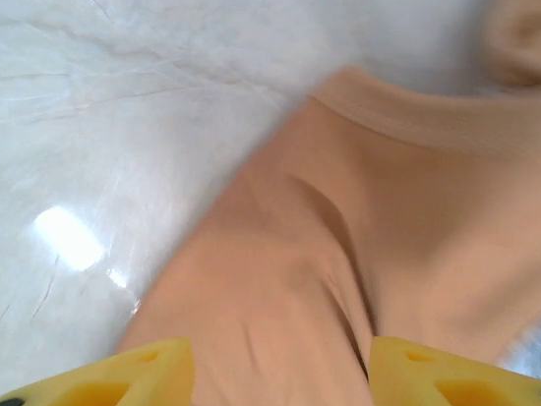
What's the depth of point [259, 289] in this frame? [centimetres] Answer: Approximately 14.2 cm.
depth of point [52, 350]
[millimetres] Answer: Approximately 141 mm.
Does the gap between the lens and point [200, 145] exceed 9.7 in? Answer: Nope.
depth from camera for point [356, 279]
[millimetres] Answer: Approximately 143 mm.
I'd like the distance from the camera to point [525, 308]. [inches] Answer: Approximately 5.9 in.
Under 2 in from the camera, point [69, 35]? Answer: Nope.
